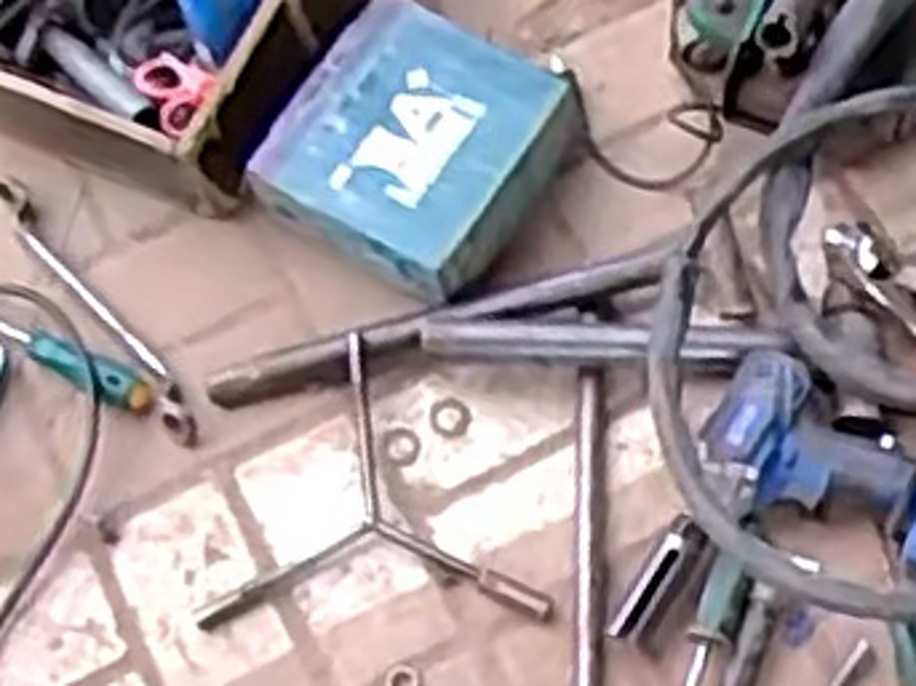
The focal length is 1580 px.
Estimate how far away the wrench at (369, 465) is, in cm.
105.5
